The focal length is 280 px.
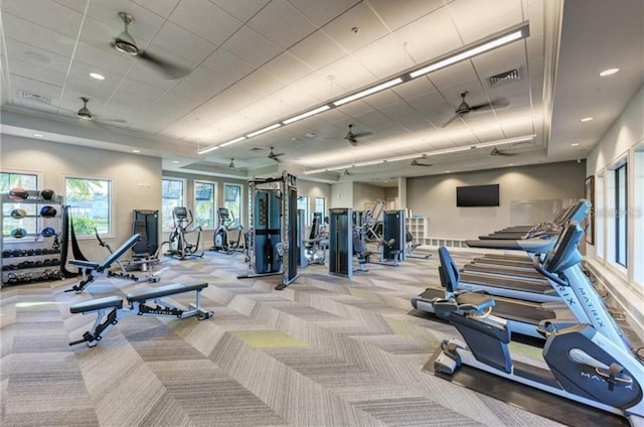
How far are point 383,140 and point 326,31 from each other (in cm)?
492

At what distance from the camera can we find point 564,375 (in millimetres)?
1950

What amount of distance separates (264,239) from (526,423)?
537 cm

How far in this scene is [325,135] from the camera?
7.35 meters

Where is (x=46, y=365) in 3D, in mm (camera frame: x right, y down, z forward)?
(-2513, 1383, 2578)

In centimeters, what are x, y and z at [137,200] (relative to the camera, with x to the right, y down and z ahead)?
(-504, -34, 770)

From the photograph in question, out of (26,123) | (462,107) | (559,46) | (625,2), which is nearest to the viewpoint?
(625,2)

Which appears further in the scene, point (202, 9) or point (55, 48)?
point (55, 48)

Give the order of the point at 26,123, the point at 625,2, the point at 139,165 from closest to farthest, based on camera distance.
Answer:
the point at 625,2 → the point at 26,123 → the point at 139,165

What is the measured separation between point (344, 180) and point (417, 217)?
160 inches

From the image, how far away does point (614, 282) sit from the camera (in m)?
4.54

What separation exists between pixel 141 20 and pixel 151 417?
12.2ft

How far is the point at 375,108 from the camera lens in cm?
551

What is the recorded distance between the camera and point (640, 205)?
388cm

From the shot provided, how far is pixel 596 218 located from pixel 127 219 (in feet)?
37.7

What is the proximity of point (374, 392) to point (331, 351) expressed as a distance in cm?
72

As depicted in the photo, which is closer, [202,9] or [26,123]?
[202,9]

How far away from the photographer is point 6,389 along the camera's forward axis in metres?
2.21

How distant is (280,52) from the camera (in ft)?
12.0

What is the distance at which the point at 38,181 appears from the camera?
620cm

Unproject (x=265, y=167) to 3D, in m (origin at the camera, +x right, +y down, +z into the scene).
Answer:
(-2.29, -1.85, 11.38)

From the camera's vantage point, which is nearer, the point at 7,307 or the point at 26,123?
the point at 7,307

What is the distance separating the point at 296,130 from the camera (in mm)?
6918
